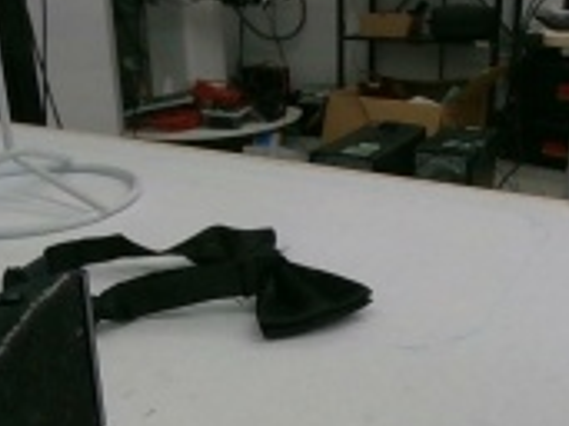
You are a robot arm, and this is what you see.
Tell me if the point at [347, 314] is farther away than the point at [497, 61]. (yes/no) No
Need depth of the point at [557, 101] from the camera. 2.71 m from the camera.
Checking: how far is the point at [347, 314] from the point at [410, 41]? I'd say 2.93 m.
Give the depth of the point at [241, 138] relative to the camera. The depth is 2.96 m.
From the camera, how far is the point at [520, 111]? 2.78 m, roughly.
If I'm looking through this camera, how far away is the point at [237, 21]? About 3.46 m.
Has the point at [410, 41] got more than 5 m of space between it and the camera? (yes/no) No
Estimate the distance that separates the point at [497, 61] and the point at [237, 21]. Roughly 1.23 m.
